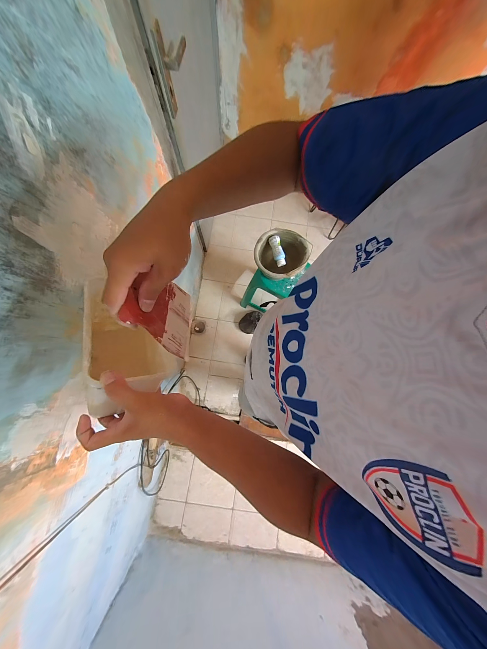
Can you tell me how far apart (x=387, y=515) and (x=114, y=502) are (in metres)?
1.01

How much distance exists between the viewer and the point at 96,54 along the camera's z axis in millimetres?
424

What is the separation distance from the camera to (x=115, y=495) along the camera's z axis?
785 mm

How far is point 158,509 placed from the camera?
1236 mm

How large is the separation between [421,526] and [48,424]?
0.62 meters

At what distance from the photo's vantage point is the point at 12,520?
397 millimetres

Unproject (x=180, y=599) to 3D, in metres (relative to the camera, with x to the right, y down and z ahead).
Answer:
(-0.294, 1.277, 0.952)

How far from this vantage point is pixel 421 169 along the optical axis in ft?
0.61

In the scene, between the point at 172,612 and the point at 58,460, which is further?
the point at 172,612

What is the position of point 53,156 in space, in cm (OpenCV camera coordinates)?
(-34.0, -30.2, 36.8)

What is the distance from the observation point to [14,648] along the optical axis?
1.501 feet

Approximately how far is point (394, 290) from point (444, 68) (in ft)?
5.40

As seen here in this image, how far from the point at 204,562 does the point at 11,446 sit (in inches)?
52.79

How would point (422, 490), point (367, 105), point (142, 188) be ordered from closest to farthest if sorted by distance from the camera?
point (422, 490) < point (367, 105) < point (142, 188)

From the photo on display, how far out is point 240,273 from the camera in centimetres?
158.7

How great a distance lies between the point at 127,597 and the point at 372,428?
57.59 inches

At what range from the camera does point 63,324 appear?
0.43m

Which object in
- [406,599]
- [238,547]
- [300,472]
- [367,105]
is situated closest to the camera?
[406,599]

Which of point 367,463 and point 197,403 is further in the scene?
point 197,403

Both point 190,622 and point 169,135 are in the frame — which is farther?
point 190,622

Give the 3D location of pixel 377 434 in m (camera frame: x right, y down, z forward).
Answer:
(0.116, 0.095, 0.177)

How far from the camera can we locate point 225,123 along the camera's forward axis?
1.42 meters

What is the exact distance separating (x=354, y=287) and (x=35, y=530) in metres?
0.80
